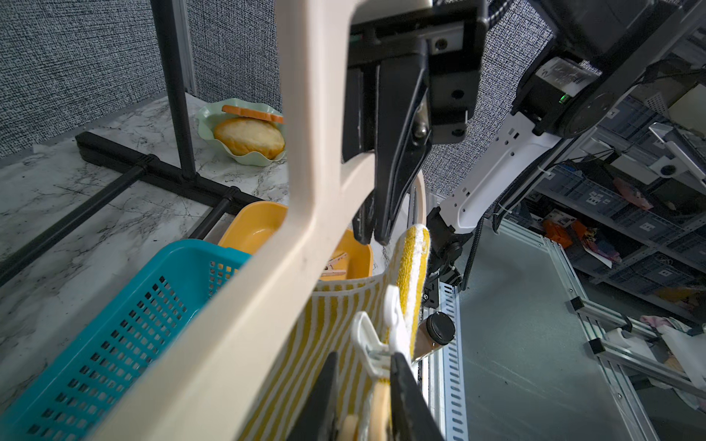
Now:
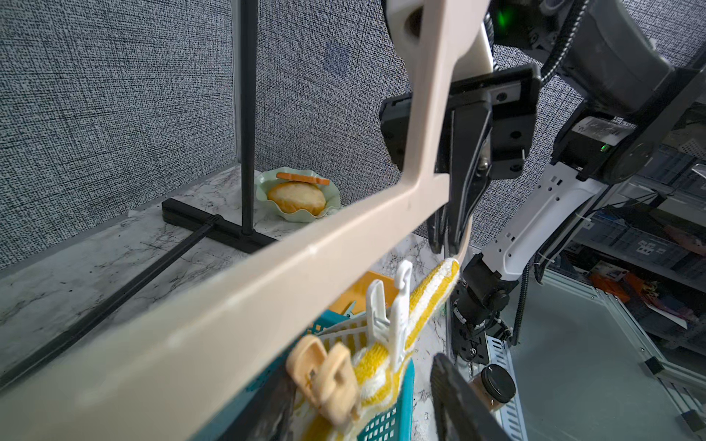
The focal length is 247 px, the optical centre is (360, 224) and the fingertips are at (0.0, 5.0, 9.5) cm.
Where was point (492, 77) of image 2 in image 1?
[431, 14]
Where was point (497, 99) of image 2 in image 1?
[436, 47]
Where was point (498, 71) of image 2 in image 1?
[438, 6]
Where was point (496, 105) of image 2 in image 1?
[435, 55]
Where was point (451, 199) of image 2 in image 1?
[378, 186]
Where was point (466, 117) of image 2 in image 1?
[394, 76]
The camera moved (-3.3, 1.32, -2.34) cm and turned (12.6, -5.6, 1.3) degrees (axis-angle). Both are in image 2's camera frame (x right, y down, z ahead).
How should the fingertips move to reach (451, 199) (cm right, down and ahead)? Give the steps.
Match in image 1: (378, 186)
Lens distortion: small
Without the rotation = (378, 186) rotated by (-12.6, 5.6, -1.3) degrees = (402, 240)
Shift in x = 402 − 451 = -49 px
Pixels from centre = 402 − 360 = 42 px
Depth = (focal length × move right − pixels from centre × move ahead) ÷ shift = (247 × (-3.3) − 42 × (-2.34)) ÷ (-49) = (-815.1 − (-98.28)) ÷ (-49) = -716.82 ÷ (-49) = 14.6 cm
Right of the camera = (x − centre x) × depth ÷ focal length = (451 − 360) × 14.6 ÷ 247 = 5.4 cm
Down from the camera = (y − centre y) × depth ÷ focal length = (199 − 224) × 14.6 ÷ 247 = -1.5 cm
Offset = (right, down, depth) − fingertips = (5.4, -1.5, 14.6) − (0.0, 5.0, 9.5) = (5.4, -6.5, 5.1) cm
Would the fingertips close on that exact spot? no
